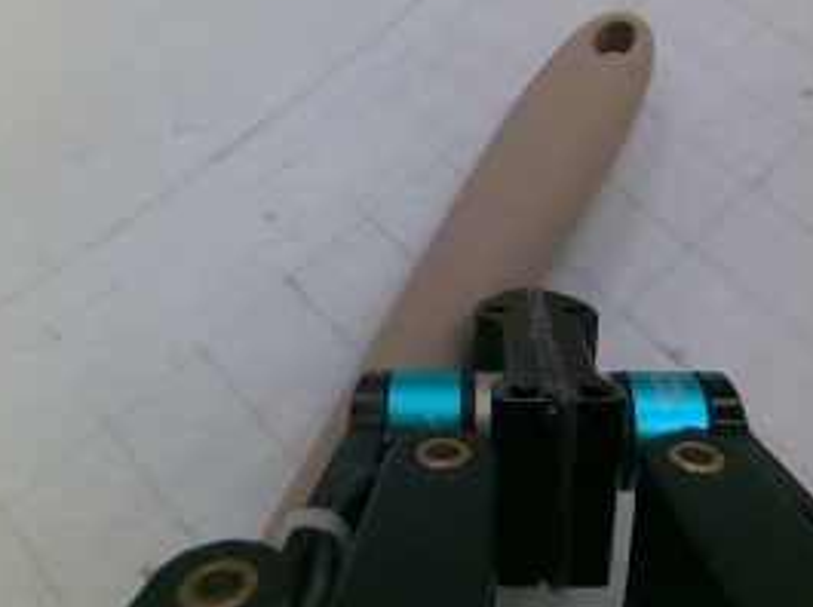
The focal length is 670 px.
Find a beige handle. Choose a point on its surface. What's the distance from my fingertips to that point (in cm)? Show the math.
Where the fingertips would meet: pixel (523, 359), depth ≈ 11.4 cm
Beige handle: pixel (535, 182), depth ≈ 10.3 cm
Forward = object depth − fingertip depth = 10.3 − 11.4 = -1.1 cm
Right of the fingertips ≈ 0.1 cm
Down from the fingertips ≈ -2.8 cm
Straight-line distance = √(forward² + right² + down²) = √((-1.1)² + 0.1² + (-2.8)²) = 3.0 cm
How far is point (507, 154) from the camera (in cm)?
10.5
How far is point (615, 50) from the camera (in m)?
0.131
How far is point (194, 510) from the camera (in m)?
0.106
